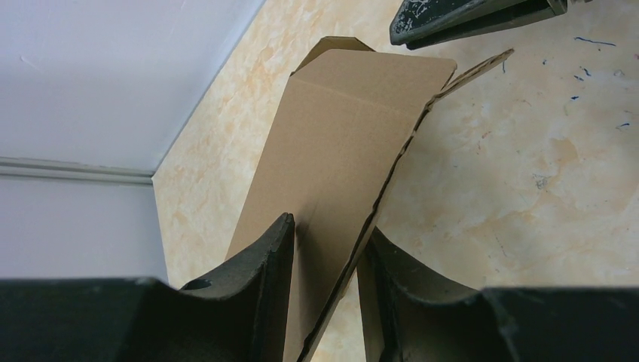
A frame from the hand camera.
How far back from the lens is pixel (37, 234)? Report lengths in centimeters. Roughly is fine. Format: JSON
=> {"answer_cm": 61}
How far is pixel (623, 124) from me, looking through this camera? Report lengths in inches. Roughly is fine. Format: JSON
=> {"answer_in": 8}
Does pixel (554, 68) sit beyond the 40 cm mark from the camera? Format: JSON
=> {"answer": false}
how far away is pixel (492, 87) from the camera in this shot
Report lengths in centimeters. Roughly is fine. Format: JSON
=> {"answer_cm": 27}
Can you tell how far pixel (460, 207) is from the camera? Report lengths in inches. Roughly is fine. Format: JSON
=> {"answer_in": 11}
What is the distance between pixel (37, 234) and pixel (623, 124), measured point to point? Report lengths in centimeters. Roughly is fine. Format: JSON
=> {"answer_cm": 85}
